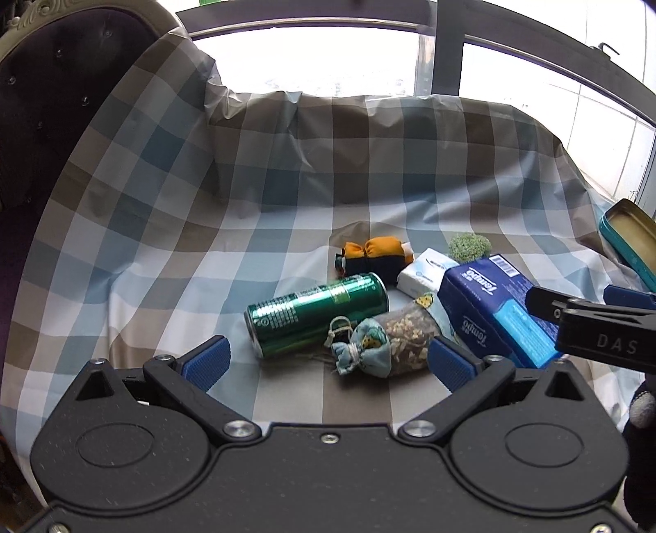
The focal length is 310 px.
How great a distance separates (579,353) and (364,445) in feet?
0.43

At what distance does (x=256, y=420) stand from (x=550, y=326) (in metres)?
0.30

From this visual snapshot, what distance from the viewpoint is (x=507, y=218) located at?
51.2 cm

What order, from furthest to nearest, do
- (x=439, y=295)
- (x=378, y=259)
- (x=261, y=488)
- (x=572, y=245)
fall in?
(x=572, y=245)
(x=378, y=259)
(x=439, y=295)
(x=261, y=488)

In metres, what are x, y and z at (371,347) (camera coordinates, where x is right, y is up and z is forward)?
(0.036, -0.073, 0.271)

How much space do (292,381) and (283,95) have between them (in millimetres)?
462

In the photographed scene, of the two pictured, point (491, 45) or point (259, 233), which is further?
point (491, 45)

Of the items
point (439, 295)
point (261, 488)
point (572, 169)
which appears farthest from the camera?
point (572, 169)

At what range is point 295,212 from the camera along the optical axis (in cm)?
52.8

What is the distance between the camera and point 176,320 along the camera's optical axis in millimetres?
332

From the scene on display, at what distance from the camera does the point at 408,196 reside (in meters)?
0.54

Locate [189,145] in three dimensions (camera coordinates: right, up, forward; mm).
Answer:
(-247, 212, 461)

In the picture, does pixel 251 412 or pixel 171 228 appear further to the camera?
pixel 171 228

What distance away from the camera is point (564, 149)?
51.8 centimetres

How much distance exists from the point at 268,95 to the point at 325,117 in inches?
4.31

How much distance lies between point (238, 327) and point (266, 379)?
0.246 ft

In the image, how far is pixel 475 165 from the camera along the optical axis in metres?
0.51

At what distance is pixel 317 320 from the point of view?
0.946 feet

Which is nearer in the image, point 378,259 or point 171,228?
point 378,259

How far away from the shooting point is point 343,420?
9.89 inches

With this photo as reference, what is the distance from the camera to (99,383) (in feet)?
0.23

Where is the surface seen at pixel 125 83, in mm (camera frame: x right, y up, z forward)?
(-335, 299, 344)

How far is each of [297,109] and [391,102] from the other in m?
0.17
